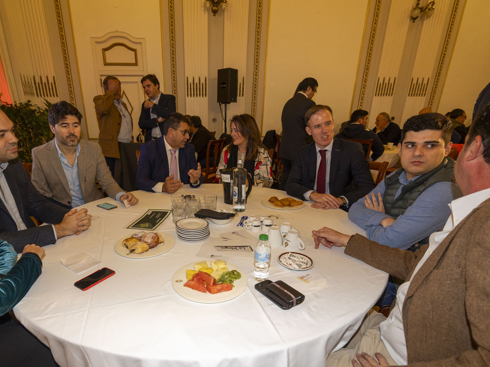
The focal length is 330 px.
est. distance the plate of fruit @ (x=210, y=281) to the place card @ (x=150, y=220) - 67 cm.
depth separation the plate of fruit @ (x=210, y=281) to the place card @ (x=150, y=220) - 57 cm.
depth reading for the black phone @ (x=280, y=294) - 103 cm.
